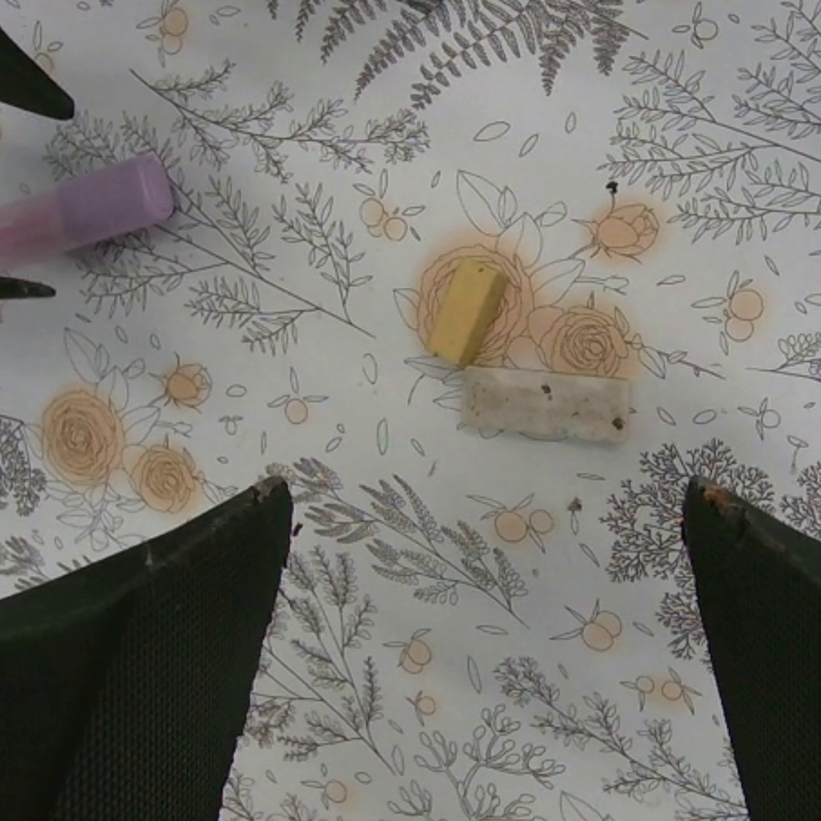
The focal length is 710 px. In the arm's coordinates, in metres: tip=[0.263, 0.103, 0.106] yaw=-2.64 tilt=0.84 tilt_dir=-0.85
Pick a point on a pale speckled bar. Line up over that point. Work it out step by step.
Pale speckled bar: pixel (533, 403)
Spot straight below the gripper: (553, 441)
Error right in the picture ≈ -0.005 m
Error up in the picture ≈ 0.014 m
Picture right, in the arm's axes = (cos(yaw), sin(yaw)) = (cos(-2.64), sin(-2.64)) = (-0.877, -0.481)
Picture up, in the arm's axes = (-sin(yaw), cos(yaw)) = (0.481, -0.877)
Move = error right * picture right + error up * picture up = -0.005 * (-0.877, -0.481) + 0.014 * (0.481, -0.877) = (0.011, -0.010) m
Target = tip + move = (0.263, 0.103) + (0.011, -0.010) = (0.274, 0.093) m
Distance to move = sqrt(0.011^2 + (-0.010)^2) = 0.015 m
Lined up already (within 0.02 m)? 0.015 < 0.02, so yes
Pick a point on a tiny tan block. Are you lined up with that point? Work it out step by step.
Tiny tan block: pixel (477, 289)
Spot straight below the gripper: (553, 441)
Error right in the picture ≈ -0.020 m
Error up in the picture ≈ 0.050 m
Picture right, in the arm's axes = (cos(yaw), sin(yaw)) = (cos(-2.64), sin(-2.64)) = (-0.877, -0.481)
Picture up, in the arm's axes = (-sin(yaw), cos(yaw)) = (0.481, -0.877)
Move = error right * picture right + error up * picture up = -0.020 * (-0.877, -0.481) + 0.050 * (0.481, -0.877) = (0.042, -0.034) m
Target = tip + move = (0.263, 0.103) + (0.042, -0.034) = (0.305, 0.069) m
Distance to move = sqrt(0.042^2 + (-0.034)^2) = 0.054 m
Lined up (within 0.02 m)? 0.054 >= 0.02, so no
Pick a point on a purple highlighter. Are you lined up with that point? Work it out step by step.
Purple highlighter: pixel (122, 198)
Spot straight below the gripper: (553, 441)
Error right in the picture ≈ -0.151 m
Error up in the picture ≈ 0.084 m
Picture right, in the arm's axes = (cos(yaw), sin(yaw)) = (cos(-2.64), sin(-2.64)) = (-0.877, -0.481)
Picture up, in the arm's axes = (-sin(yaw), cos(yaw)) = (0.481, -0.877)
Move = error right * picture right + error up * picture up = -0.151 * (-0.877, -0.481) + 0.084 * (0.481, -0.877) = (0.173, -0.001) m
Target = tip + move = (0.263, 0.103) + (0.173, -0.001) = (0.436, 0.102) m
Distance to move = sqrt(0.173^2 + (-0.001)^2) = 0.173 m
Lined up (within 0.02 m)? 0.173 >= 0.02, so no
